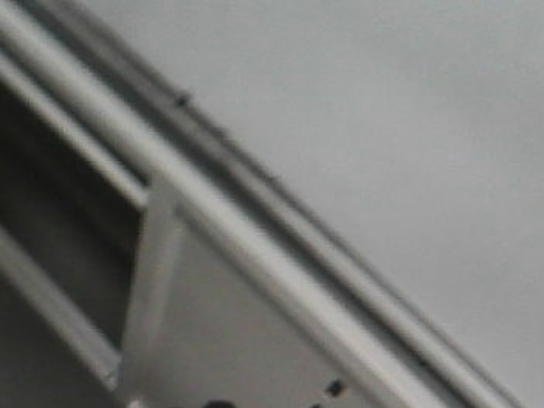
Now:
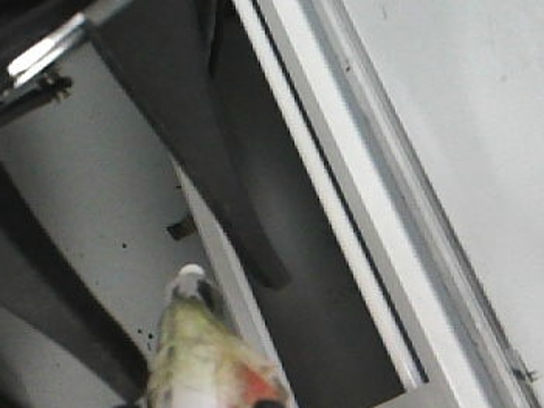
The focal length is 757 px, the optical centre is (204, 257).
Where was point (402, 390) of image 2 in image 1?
[147, 219]
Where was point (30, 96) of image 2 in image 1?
moved
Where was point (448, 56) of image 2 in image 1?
out of view
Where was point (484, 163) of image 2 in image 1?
out of view
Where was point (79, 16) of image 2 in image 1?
moved
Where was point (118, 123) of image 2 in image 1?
out of view
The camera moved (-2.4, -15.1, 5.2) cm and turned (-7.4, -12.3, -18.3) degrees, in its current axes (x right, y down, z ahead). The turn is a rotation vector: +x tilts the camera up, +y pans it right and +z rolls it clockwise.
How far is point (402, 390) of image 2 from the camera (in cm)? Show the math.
Match in image 1: (147, 219)
Lens distortion: small
Corrected for the turn = (147, 219) rotated by (7.4, 12.3, 18.3) degrees = (339, 130)
Parallax in y = 130 − 390 = -260 px
Pixels from centre = 130 − 257 = -127 px
Depth = (focal length × move down − pixels from centre × move ahead) ÷ parallax = (757 × (-15.1) − (-127) × 5.2) ÷ (-260) = (-11430.7 − (-660.4)) ÷ (-260) = -10770.3 ÷ (-260) = 41.4 cm
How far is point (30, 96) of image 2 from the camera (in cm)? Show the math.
Match in image 1: it moved, so can't triangulate
Depth by eye ≈ 17.9 cm
